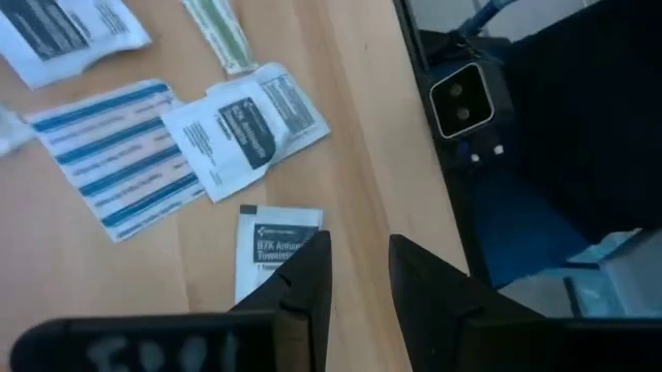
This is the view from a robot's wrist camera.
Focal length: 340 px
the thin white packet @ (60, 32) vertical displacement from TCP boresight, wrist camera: Up by 7.1 cm
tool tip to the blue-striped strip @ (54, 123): 14.1 cm
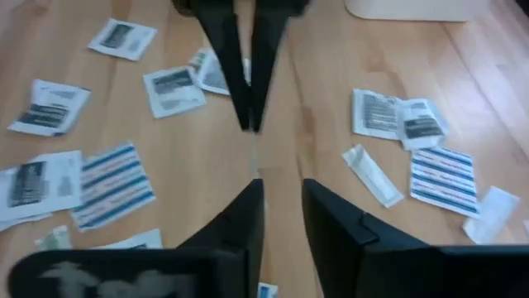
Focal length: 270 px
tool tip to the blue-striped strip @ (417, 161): 19.4 cm
